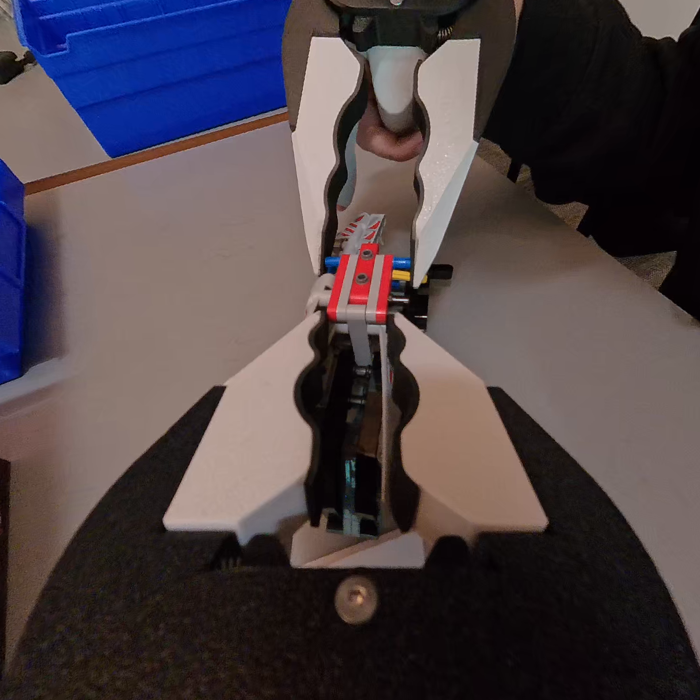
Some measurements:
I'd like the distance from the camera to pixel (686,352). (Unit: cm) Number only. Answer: 22.5
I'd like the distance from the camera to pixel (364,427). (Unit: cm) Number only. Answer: 15.0
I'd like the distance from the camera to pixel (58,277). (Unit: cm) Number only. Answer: 30.3
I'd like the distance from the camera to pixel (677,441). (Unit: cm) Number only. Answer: 19.5
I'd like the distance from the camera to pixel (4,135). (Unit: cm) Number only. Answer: 44.5
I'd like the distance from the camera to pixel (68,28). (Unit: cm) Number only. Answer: 44.6
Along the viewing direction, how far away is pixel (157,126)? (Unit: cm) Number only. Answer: 39.9
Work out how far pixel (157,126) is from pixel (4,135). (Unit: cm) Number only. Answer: 21.1
